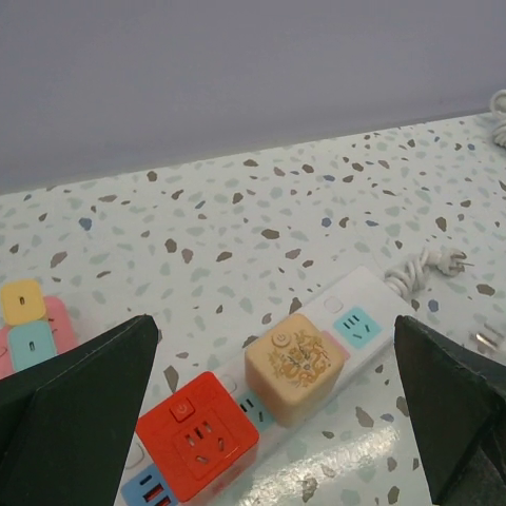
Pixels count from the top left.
Suppose the beige cube at <293, 364> is pushed on its left side, camera view. Does it slide toward the red cube socket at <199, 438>? no
Which answer, left or right, is the true side of the gripper where the red cube socket sits in the camera view? left
